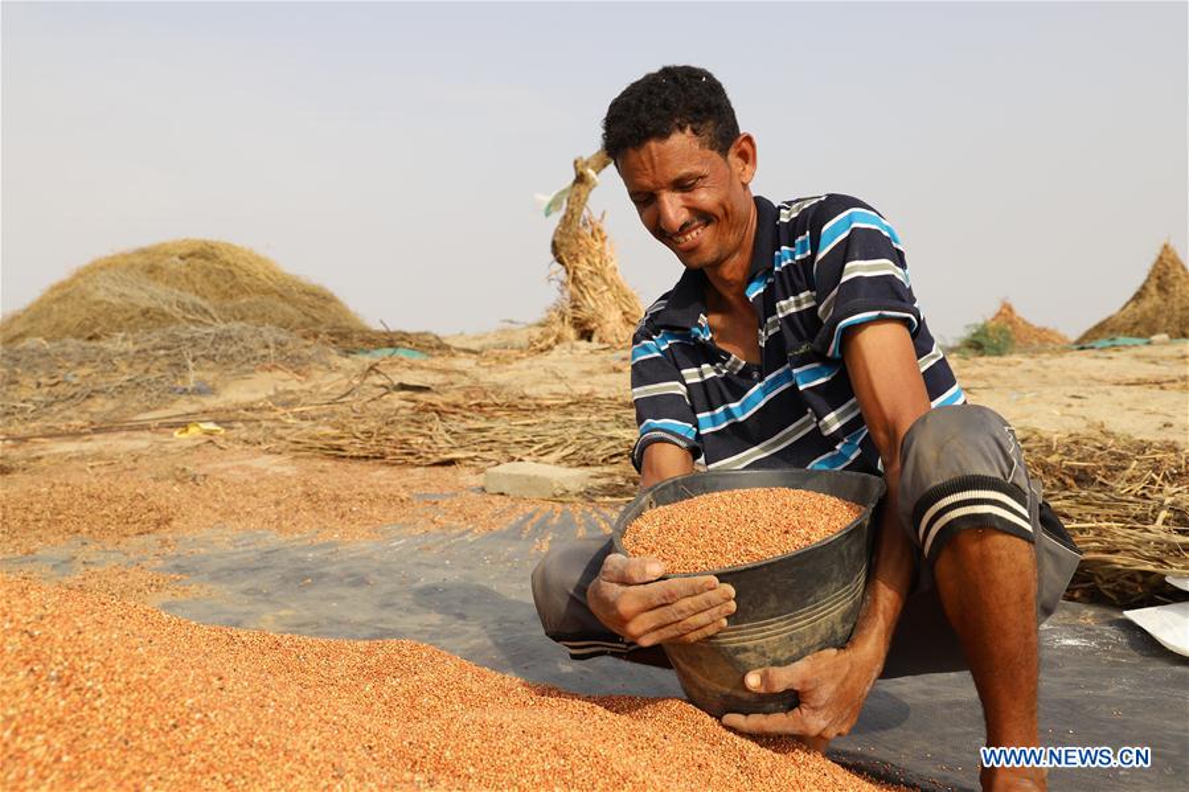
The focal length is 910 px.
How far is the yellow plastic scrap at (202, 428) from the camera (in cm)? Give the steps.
Edge pixels: (173, 432), (224, 429)
Real span ≈ 39.1 cm
Span in pixels = √((224 − 173)² + (432 − 429)²) = 51 px
Depth = focal length × real span / span in pixels = 910 × 39.1 / 51 = 697.7 cm
